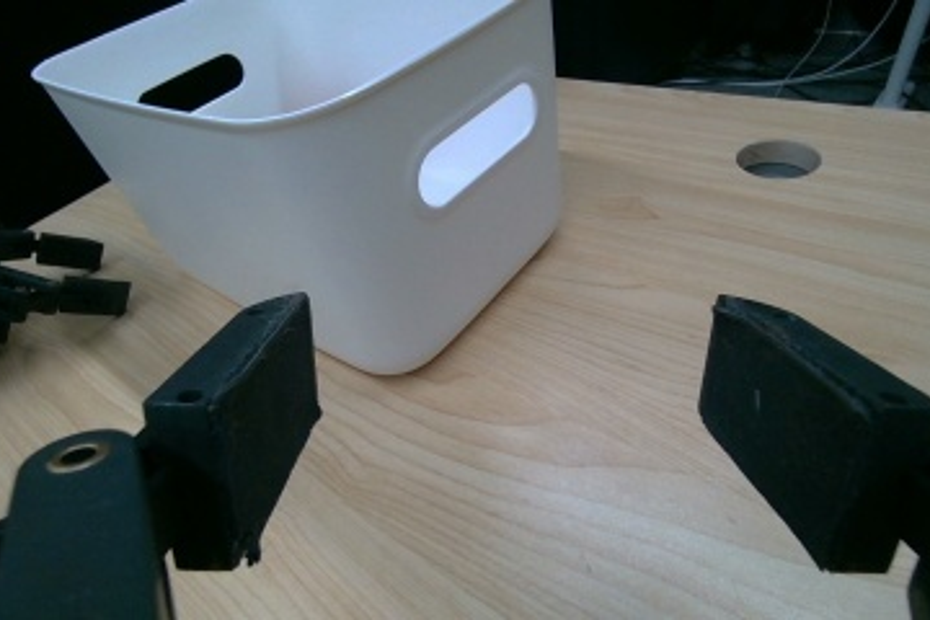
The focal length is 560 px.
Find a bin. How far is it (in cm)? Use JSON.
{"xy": [319, 135], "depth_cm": 19.0}
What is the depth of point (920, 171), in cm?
33.4
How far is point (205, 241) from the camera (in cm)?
29.7
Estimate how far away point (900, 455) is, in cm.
6.6
